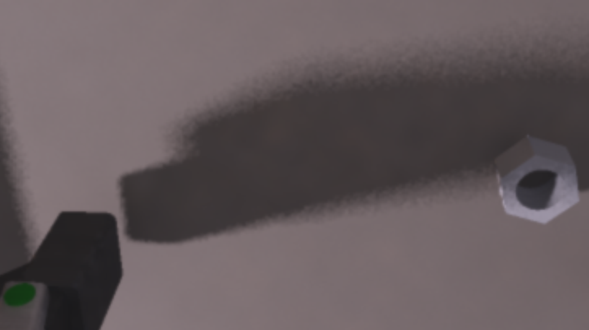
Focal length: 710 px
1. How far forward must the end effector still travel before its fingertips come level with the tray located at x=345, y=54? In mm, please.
6 millimeters.
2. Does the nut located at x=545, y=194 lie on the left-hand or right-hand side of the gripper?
Right.
